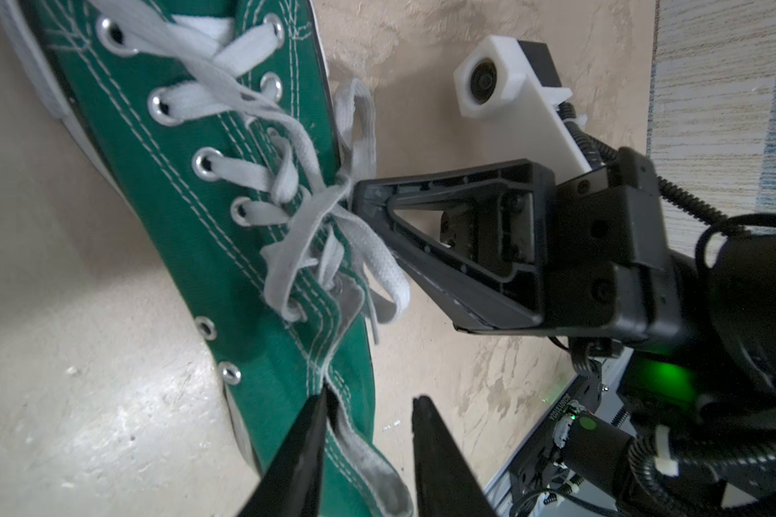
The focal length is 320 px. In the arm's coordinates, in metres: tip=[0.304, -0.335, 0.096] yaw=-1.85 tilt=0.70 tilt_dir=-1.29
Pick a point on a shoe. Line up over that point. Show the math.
Shoe: pixel (170, 51)
Spot straight below the gripper: (322, 373)
Gap right in the image ≈ -0.040 m
Gap up in the image ≈ 0.096 m
Image right, in the arm's axes = (cos(yaw), sin(yaw)) = (cos(-1.85), sin(-1.85)) = (-0.276, -0.961)
Image up, in the arm's axes = (-sin(yaw), cos(yaw)) = (0.961, -0.276)
Move = gap right × image right + gap up × image up = -0.040 × (-0.276, -0.961) + 0.096 × (0.961, -0.276) = (0.103, 0.012) m
Goal = tip + move = (0.304, -0.335) + (0.103, 0.012) = (0.407, -0.323) m
Length of the move = √(0.103² + 0.012²) = 0.104 m
Lined up before the move (within 0.02 m)? 0.104 ≥ 0.02, so no
